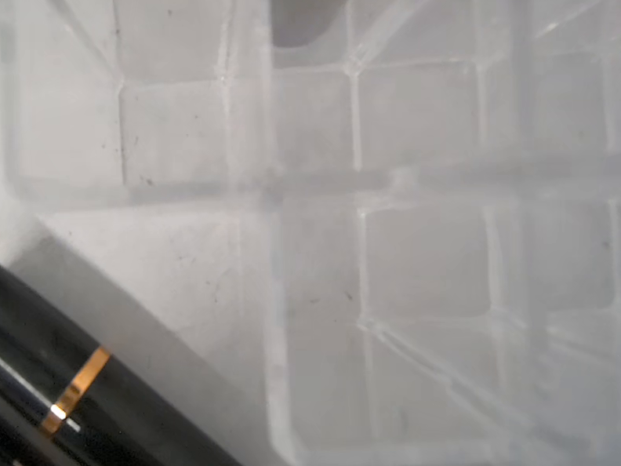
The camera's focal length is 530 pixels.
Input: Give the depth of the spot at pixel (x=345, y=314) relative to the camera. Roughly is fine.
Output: 12 cm
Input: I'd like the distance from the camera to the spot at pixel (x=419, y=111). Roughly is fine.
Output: 13 cm
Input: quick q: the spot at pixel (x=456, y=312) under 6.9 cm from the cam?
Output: no
